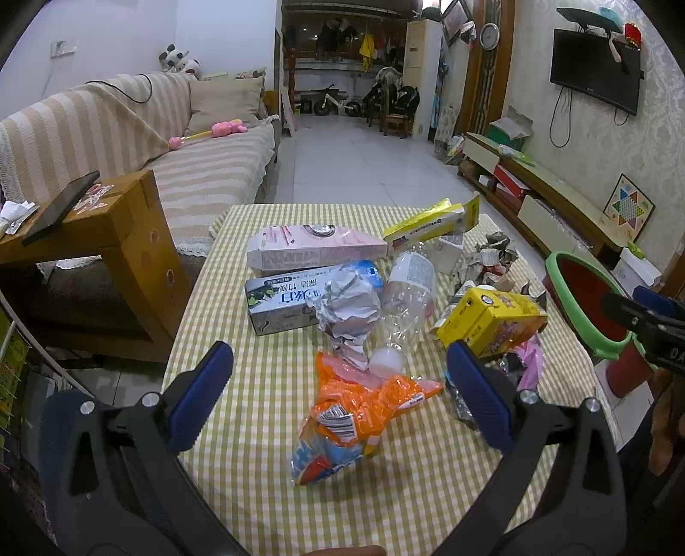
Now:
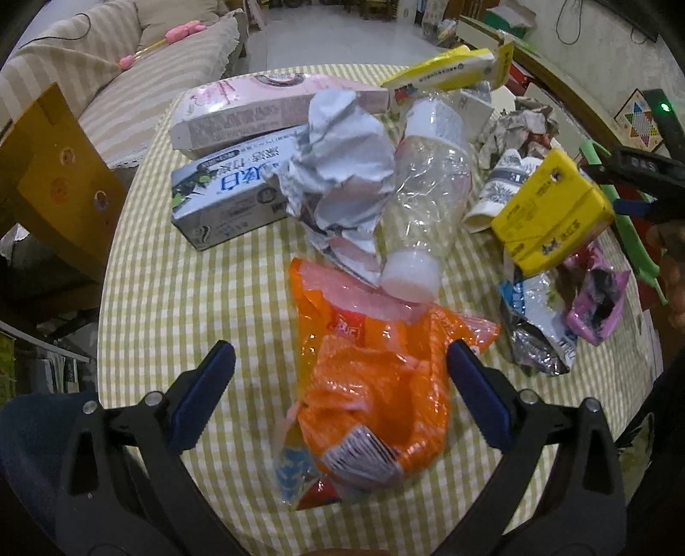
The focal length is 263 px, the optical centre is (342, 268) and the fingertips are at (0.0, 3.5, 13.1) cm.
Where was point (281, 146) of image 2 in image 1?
[318, 280]
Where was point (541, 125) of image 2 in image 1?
[494, 258]
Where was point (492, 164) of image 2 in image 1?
[455, 292]
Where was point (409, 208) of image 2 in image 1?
[393, 324]
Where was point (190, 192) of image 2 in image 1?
[260, 298]
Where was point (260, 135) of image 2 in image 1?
[305, 269]
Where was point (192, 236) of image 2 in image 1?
[257, 326]
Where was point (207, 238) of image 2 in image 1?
[265, 328]
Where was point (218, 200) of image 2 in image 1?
[280, 308]
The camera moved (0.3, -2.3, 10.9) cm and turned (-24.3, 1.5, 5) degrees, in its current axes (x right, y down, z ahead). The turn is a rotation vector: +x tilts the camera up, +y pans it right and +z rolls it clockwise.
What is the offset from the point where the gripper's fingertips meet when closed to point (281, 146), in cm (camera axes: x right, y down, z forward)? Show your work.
Same point in image 1: (318, 280)
Lens distortion: too large to triangulate
Depth by eye ≈ 15.6 cm
Right of the camera ≈ -4.0 cm
Down from the camera ≈ -8.0 cm
From the fingertips = (right, down, depth) − fingertips = (-4.0, -8.0, 15.6) − (0.0, 3.5, 13.1) = (-4.0, -11.5, 2.5) cm
Is that point where the fingertips would close? no
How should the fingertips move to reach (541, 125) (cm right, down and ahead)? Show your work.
Same point in image 1: (494, 258)
Lens distortion: too large to triangulate
Depth by eye ≈ 15.5 cm
Right of the camera ≈ 17.6 cm
Down from the camera ≈ -12.6 cm
From the fingertips = (right, down, depth) − fingertips = (17.6, -12.6, 15.5) − (0.0, 3.5, 13.1) = (17.6, -16.1, 2.4) cm
Is that point where the fingertips would close? no
